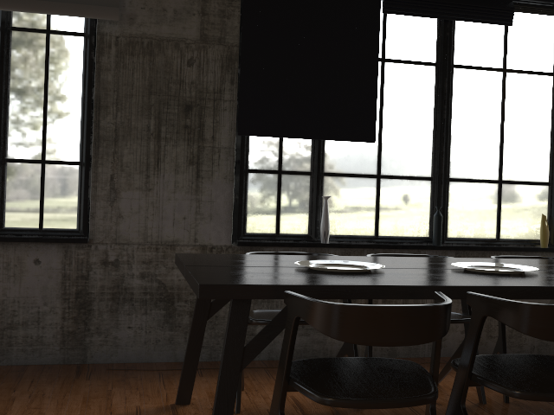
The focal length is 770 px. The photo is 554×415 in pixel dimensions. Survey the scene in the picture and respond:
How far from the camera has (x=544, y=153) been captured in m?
7.09

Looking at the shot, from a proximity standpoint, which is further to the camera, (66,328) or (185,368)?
(66,328)

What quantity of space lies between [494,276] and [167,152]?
3.03 m

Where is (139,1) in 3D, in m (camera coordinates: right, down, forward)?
(-1.10, -1.66, 6.22)

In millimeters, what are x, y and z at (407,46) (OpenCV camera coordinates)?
(1166, -1445, 6786)

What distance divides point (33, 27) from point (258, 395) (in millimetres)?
3368

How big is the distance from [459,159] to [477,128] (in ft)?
1.11

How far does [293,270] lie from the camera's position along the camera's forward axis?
4.30 m

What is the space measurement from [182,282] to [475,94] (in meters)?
3.13

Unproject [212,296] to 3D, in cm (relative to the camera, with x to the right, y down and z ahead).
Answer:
(-30, 41, 357)

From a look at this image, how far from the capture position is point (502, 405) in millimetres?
5285

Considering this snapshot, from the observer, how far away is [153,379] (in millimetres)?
5803

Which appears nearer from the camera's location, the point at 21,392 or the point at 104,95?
the point at 21,392

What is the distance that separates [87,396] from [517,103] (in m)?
4.51

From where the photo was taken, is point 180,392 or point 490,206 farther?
point 490,206

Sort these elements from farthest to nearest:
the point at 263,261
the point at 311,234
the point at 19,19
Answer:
the point at 311,234 → the point at 19,19 → the point at 263,261

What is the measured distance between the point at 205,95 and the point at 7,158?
1.63 m

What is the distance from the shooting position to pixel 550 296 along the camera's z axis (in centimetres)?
391

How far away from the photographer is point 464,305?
18.1 ft

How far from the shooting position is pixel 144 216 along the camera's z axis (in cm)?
629

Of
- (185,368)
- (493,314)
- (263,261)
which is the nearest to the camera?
(493,314)

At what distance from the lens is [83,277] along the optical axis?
6.21 m

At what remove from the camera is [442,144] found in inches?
270
